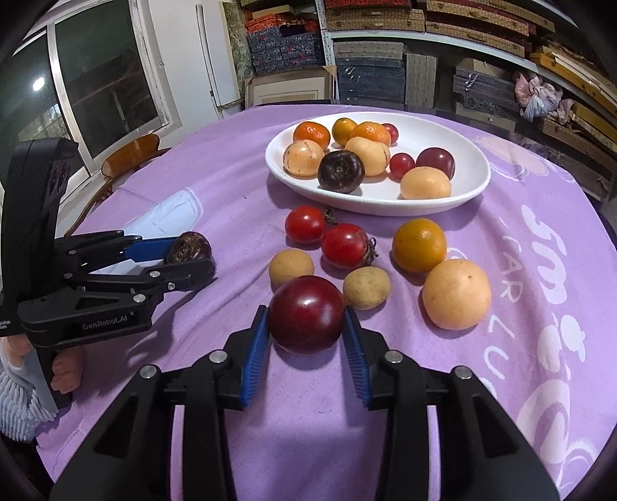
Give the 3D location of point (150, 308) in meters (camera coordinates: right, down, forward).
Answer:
(-0.083, 0.029, 0.105)

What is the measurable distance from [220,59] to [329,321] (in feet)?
5.722

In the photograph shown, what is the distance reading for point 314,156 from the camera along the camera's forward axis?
0.225 metres

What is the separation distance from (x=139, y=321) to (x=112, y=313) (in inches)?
0.68

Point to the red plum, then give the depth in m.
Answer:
(307, 314), 0.103 m

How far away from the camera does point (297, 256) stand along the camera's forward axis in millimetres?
152

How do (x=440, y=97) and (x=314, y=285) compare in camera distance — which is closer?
(x=314, y=285)

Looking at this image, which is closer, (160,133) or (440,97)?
(440,97)

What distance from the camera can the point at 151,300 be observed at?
11.0 cm

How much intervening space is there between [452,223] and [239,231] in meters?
0.195

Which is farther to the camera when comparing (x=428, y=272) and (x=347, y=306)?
(x=428, y=272)

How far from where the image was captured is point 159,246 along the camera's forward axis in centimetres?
17.5

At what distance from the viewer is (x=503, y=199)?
0.188 meters

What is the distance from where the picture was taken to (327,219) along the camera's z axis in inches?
7.14

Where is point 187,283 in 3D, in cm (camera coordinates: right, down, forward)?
(-7.9, 1.9, 14.4)

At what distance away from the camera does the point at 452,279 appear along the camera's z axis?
0.113m

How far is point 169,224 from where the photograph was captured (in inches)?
9.48

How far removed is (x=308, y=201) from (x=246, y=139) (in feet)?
0.795
